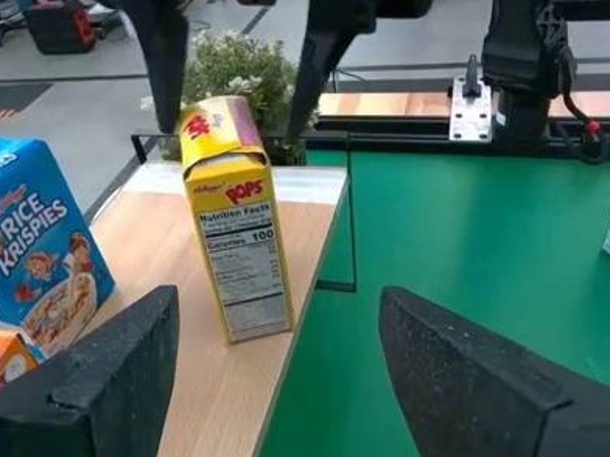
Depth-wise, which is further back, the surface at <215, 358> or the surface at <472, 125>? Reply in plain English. It's the surface at <472, 125>.
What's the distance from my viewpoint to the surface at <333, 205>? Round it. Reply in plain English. Approximately 39 cm.
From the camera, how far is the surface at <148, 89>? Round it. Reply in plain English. It's 297 cm away.
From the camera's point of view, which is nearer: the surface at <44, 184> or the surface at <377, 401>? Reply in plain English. Should be the surface at <44, 184>.
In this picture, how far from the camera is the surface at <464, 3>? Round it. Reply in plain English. Estimated at 350 cm.
